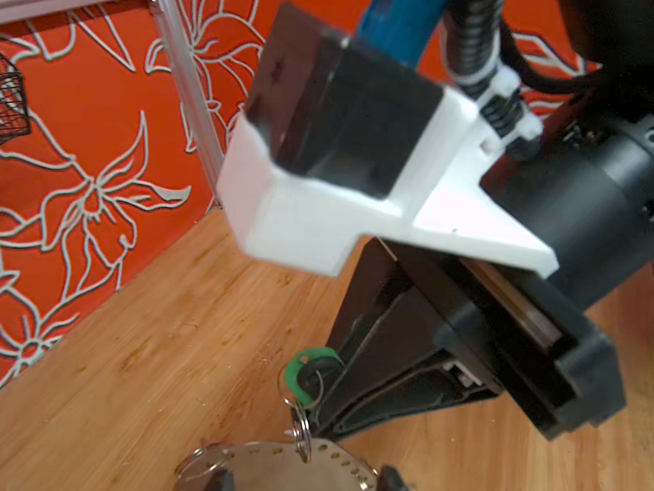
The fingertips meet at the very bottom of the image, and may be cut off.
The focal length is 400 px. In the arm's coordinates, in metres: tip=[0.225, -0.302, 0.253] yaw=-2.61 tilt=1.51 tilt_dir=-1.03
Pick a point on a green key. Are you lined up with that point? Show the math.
Green key: pixel (301, 375)
Going straight down, the gripper lands: below the picture
Offset right in the picture ≈ -0.004 m
Offset up in the picture ≈ 0.057 m
Picture right, in the arm's axes = (cos(yaw), sin(yaw)) = (cos(-2.61), sin(-2.61)) = (-0.862, -0.507)
Picture up, in the arm's axes = (-sin(yaw), cos(yaw)) = (0.507, -0.862)
Move = offset right × picture right + offset up × picture up = -0.004 × (-0.862, -0.507) + 0.057 × (0.507, -0.862) = (0.032, -0.047) m
Target = tip + move = (0.225, -0.302) + (0.032, -0.047) = (0.257, -0.349) m
Distance to move = √(0.032² + (-0.047)²) = 0.057 m
Lined up (within 0.02 m)? 0.057 ≥ 0.02, so no
